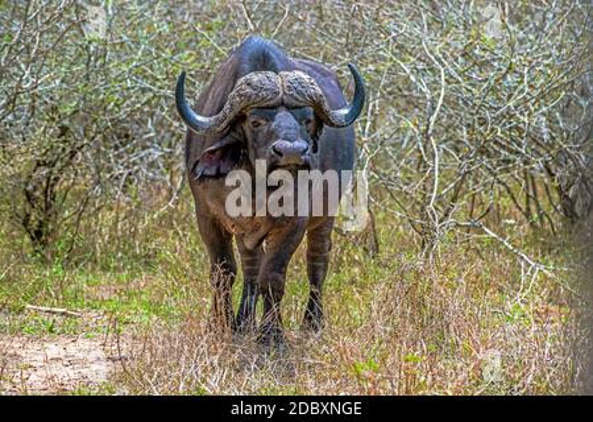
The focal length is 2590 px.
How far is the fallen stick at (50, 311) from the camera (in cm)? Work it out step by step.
Edge pixels: (25, 307), (83, 314)
Physical span ≈ 35.6 cm
Span in the image = √((83 − 25)² + (314 − 307)²) = 58 px
Depth = focal length × physical span ÷ span in the image = 2590 × 35.6 ÷ 58 = 1589.7 cm
